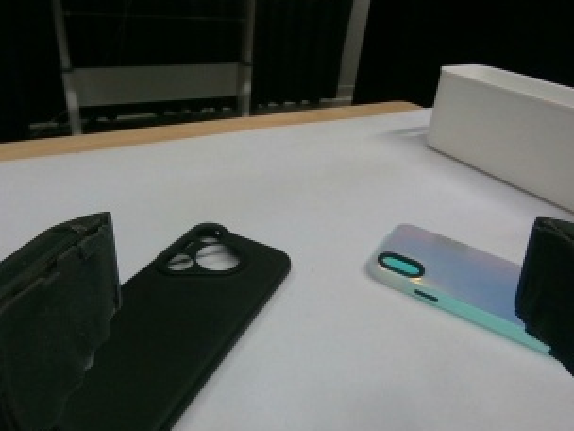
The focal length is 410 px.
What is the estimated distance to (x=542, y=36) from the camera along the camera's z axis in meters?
1.018

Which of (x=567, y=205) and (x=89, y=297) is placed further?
(x=567, y=205)

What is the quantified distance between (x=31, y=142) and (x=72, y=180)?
0.479ft

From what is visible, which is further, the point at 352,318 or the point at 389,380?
the point at 352,318

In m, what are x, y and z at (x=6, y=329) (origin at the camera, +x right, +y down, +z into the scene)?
(-0.040, 0.017, 0.058)

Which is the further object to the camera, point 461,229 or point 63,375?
point 461,229

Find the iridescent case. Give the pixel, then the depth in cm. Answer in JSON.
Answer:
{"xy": [455, 276], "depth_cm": 28.7}

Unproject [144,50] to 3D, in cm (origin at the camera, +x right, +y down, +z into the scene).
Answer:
(-62.3, -72.2, 177.5)

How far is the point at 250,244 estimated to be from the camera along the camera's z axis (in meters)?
0.284

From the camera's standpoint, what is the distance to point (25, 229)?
0.287 meters

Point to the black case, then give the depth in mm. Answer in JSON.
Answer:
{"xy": [170, 320], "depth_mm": 217}

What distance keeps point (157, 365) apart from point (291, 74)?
100.63 inches

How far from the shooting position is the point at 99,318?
0.261ft

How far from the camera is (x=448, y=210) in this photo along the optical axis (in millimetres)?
382

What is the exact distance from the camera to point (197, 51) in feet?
6.268

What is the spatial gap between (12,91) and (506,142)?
161.0 cm

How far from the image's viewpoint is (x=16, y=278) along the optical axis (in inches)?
2.48

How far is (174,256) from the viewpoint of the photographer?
0.264 meters

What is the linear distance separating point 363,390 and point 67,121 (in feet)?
6.174
